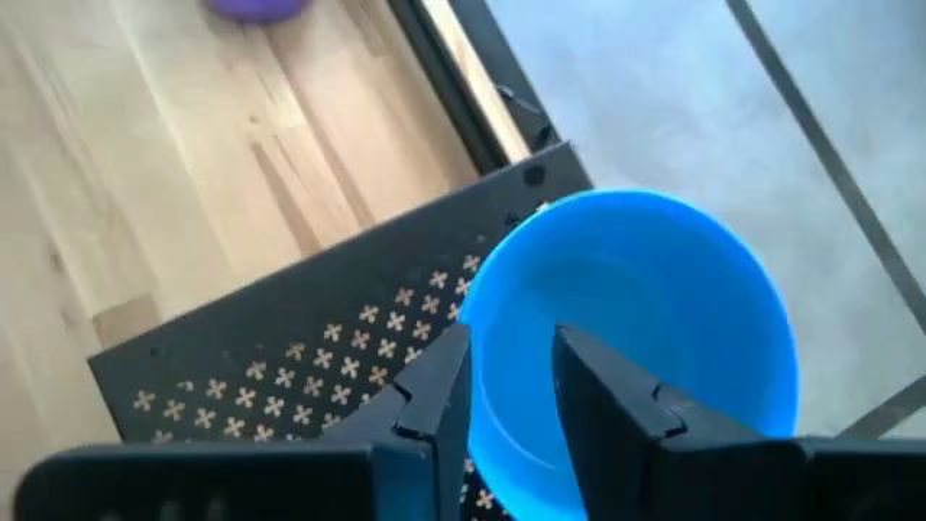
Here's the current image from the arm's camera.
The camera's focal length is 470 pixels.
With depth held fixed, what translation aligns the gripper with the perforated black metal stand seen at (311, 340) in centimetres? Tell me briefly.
Roughly 7.6cm to the left and 4.2cm down.
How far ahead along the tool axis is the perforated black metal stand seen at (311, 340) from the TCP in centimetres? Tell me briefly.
About 7.1cm, forward only.
